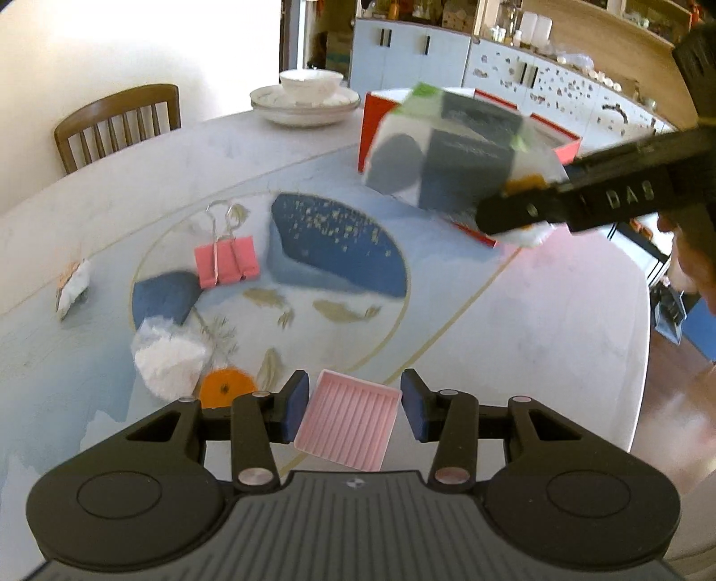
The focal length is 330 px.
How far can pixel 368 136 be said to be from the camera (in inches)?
14.80

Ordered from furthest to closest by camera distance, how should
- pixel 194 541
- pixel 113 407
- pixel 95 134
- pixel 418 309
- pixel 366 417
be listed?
pixel 95 134, pixel 418 309, pixel 113 407, pixel 366 417, pixel 194 541

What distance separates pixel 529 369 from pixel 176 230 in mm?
354

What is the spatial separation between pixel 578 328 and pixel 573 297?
0.044 metres

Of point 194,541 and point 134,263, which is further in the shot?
point 134,263

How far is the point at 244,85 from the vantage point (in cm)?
110.9

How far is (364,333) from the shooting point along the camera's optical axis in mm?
245

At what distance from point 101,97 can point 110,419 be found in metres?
1.153

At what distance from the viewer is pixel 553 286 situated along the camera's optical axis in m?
0.305

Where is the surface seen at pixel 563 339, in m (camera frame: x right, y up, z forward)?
(0.187, -0.037, 0.258)

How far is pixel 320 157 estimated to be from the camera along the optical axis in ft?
1.455

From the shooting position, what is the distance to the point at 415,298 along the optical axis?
273mm

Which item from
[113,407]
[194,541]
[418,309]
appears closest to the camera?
[194,541]

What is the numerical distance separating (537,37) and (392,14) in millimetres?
1112

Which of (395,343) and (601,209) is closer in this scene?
(601,209)

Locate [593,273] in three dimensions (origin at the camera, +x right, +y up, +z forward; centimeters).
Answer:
(29.1, 3.0, 33.2)

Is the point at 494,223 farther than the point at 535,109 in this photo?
No

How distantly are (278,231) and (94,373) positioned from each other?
0.215 metres

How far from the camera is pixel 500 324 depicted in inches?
10.35

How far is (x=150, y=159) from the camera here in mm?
424

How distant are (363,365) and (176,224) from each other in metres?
0.249

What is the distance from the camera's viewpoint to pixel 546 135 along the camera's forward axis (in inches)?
17.12

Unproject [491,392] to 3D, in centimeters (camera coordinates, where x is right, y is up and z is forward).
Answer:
(9.7, -6.7, 21.8)
